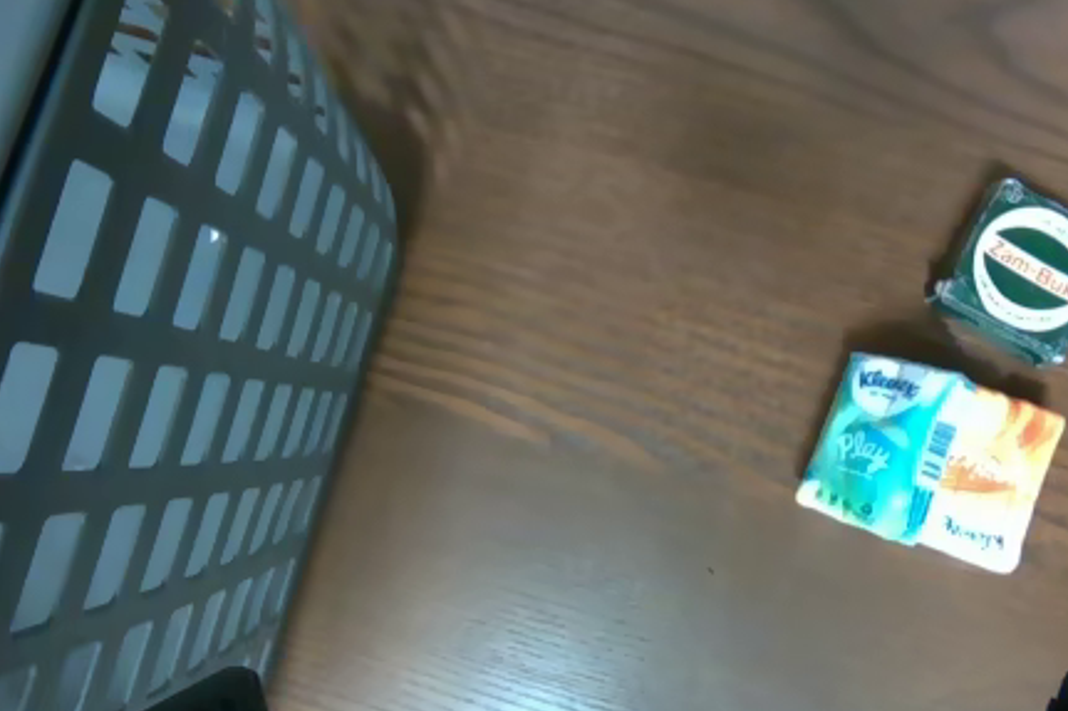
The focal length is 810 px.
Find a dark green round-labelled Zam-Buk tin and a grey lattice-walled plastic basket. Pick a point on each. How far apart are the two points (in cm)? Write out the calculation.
Dark green round-labelled Zam-Buk tin: pixel (1037, 256), depth ≈ 35.9 cm
Grey lattice-walled plastic basket: pixel (125, 211), depth ≈ 16.9 cm
Offset across the image ≈ 28.6 cm
Depth offset = 35.9 - 16.9 = 19.0 cm
Total distance = √(offset across the image² + depth offset²) = √(28.6² + 19.0²) = 34.3 cm
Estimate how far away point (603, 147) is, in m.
0.389
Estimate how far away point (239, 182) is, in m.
0.214
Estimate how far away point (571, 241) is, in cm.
38.7
